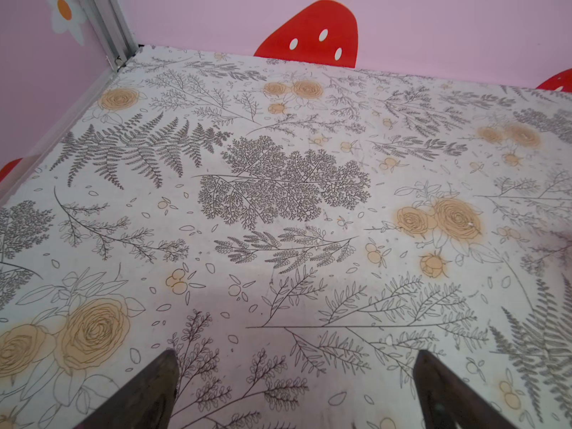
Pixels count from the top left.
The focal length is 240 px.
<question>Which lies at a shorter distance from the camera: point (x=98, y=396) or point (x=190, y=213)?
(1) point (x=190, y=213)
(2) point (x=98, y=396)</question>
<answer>2</answer>
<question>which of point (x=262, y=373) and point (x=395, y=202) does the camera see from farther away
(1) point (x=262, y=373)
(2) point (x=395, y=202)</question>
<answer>2</answer>
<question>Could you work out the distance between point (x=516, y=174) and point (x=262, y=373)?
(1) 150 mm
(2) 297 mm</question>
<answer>2</answer>
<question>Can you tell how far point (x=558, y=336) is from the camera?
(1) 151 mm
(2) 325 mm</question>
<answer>1</answer>
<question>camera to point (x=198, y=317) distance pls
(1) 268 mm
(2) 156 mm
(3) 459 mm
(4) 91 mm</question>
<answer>2</answer>
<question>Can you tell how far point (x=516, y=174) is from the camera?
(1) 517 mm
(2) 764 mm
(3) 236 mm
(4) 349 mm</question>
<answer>3</answer>
